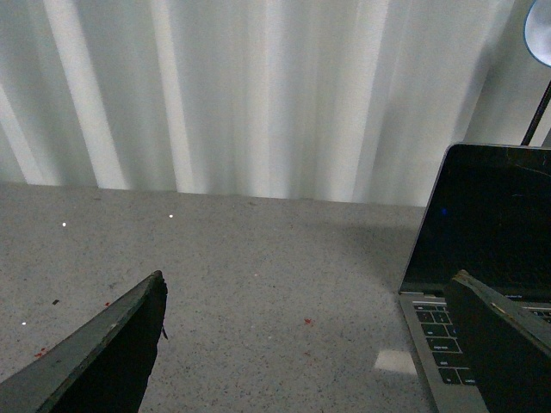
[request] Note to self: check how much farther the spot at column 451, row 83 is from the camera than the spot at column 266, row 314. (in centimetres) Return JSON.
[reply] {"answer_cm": 11.8}
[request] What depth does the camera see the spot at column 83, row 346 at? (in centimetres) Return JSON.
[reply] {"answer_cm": 6.8}
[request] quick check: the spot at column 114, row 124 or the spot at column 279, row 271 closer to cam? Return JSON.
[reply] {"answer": "spot at column 279, row 271"}
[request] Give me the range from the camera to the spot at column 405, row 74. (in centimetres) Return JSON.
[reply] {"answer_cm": 53.2}
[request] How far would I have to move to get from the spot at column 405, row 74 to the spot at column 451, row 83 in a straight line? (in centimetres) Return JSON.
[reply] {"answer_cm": 7.2}
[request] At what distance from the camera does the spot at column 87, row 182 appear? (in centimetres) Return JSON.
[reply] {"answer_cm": 68.0}
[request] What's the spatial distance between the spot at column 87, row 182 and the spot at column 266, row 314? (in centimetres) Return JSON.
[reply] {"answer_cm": 48.8}
